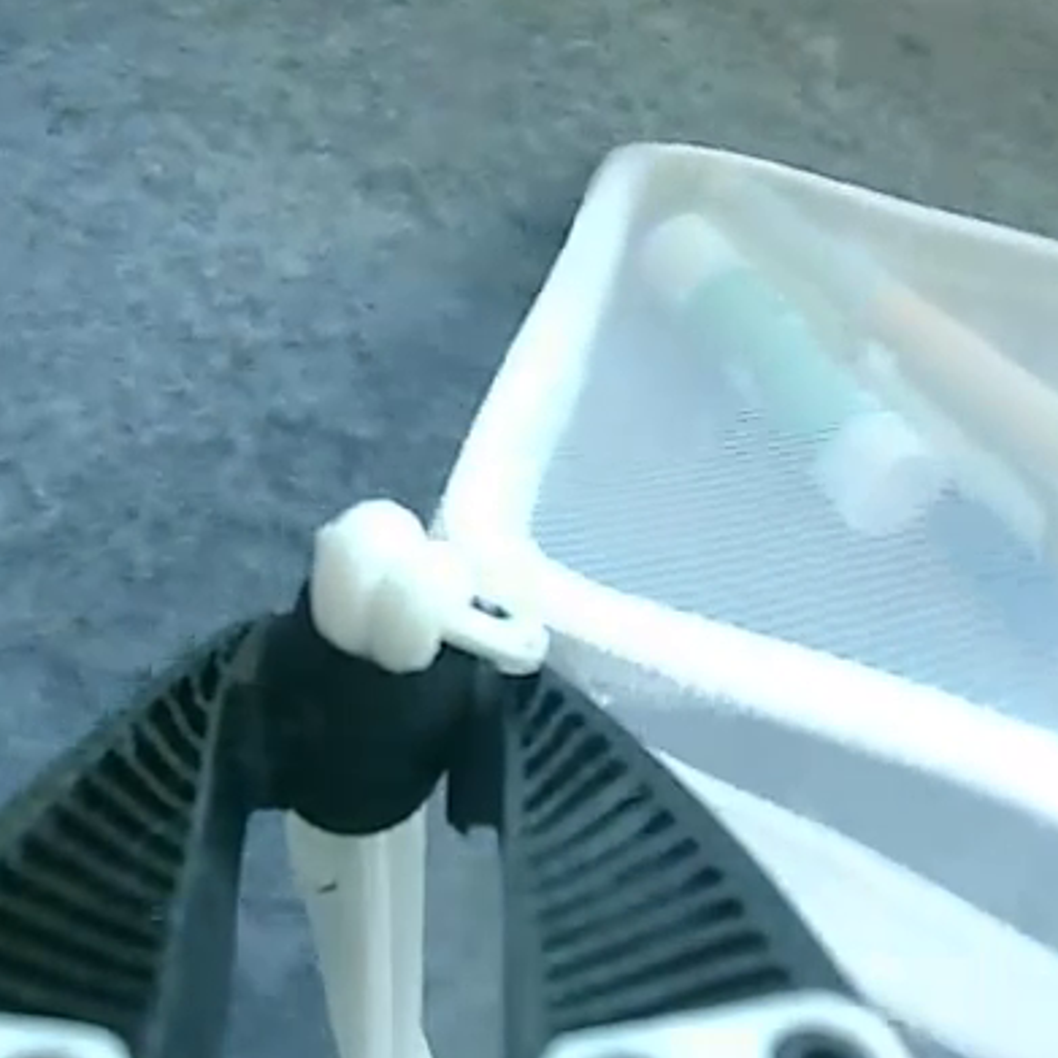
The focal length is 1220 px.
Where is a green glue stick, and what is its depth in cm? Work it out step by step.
Location: (878, 469)
Edges: (647, 236), (919, 515)
Apparent span = sqrt((919 - 647)**2 + (515 - 236)**2) = 390 px
Real span ~ 8.9 cm
Depth = focal length * real span / apparent span = 1220 * 8.9 / 390 = 27.8 cm
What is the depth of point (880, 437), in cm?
26.0
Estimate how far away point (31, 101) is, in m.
0.314
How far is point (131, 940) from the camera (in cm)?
8.5
